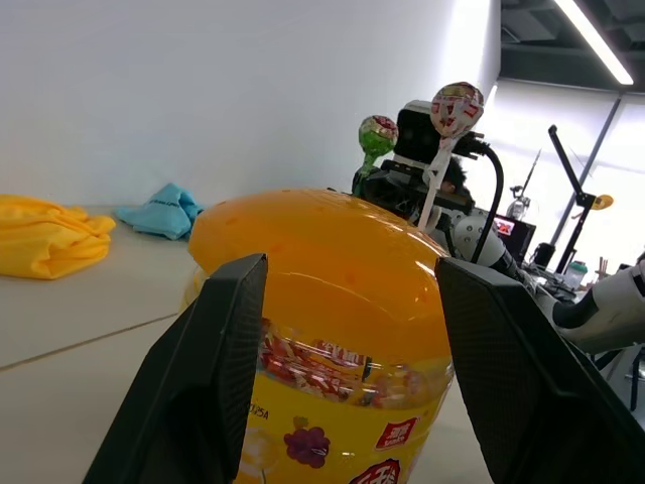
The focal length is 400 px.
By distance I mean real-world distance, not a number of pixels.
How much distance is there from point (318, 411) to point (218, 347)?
9.9 centimetres

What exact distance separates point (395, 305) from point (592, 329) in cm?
33.4

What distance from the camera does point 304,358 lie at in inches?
5.64

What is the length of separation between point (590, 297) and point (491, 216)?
5.30 inches

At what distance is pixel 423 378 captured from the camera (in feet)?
0.490

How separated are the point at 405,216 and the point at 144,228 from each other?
0.489m

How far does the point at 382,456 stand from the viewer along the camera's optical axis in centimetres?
15.6

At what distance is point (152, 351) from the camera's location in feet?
0.218

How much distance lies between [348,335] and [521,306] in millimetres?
78

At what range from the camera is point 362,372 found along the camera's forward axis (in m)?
0.143

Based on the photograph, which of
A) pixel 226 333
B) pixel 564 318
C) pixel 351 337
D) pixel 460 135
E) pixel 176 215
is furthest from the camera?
pixel 176 215

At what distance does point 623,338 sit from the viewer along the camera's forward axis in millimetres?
362

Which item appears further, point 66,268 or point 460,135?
point 66,268

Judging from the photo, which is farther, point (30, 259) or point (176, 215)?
point (176, 215)

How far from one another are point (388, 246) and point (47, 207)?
19.58 inches

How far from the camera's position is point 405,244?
0.532 ft

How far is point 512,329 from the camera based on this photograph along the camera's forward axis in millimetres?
66

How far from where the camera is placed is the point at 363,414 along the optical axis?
5.85 inches

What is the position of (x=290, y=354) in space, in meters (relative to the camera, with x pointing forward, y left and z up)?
(0.143, 0.010, -0.040)

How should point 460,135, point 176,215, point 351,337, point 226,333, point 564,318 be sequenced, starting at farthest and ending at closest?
point 176,215, point 564,318, point 460,135, point 351,337, point 226,333

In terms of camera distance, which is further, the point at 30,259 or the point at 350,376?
the point at 30,259

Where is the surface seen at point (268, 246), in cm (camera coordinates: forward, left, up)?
(15.3, 1.9, -0.1)

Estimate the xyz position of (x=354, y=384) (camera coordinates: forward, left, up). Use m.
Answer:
(0.144, -0.013, -0.051)
